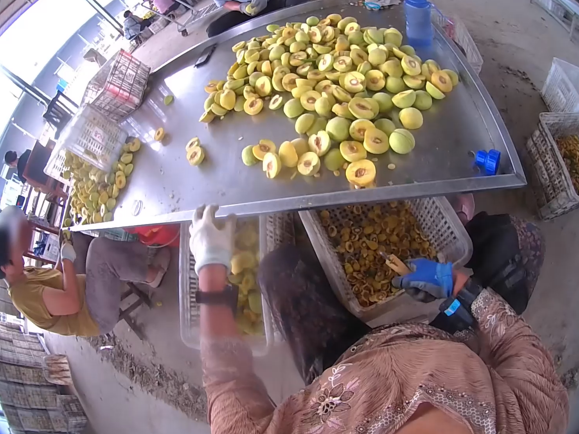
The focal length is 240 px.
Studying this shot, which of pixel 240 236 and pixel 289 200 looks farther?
pixel 240 236

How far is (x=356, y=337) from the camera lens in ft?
1.373

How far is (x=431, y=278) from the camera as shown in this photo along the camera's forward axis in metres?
0.366

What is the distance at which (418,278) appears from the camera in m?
0.384

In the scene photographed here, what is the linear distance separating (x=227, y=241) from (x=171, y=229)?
0.743 m

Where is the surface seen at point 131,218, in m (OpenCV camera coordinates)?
(-0.600, 0.009, 0.769)

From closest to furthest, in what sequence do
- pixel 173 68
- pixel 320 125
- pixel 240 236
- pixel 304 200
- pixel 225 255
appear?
1. pixel 225 255
2. pixel 304 200
3. pixel 320 125
4. pixel 240 236
5. pixel 173 68

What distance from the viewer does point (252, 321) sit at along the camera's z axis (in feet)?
2.807

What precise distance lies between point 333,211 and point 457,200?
468 millimetres

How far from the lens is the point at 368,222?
33.12 inches

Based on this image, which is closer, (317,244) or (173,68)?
(317,244)

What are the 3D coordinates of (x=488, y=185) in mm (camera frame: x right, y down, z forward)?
(399, -60, 358)

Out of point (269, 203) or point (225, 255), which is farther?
point (269, 203)

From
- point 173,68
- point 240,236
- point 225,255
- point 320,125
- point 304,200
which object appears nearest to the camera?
point 225,255

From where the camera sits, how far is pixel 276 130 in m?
0.655

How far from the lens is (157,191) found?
76.4 cm

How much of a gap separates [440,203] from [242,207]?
1.603 ft

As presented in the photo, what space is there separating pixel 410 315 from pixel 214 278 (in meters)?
0.666

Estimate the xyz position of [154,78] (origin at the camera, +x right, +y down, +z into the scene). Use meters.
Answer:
(-0.866, -0.874, 1.166)

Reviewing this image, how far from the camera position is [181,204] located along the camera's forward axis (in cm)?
69.2

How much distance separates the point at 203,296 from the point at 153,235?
77.5 centimetres

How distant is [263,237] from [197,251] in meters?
0.321

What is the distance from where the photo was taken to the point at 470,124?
0.439 metres
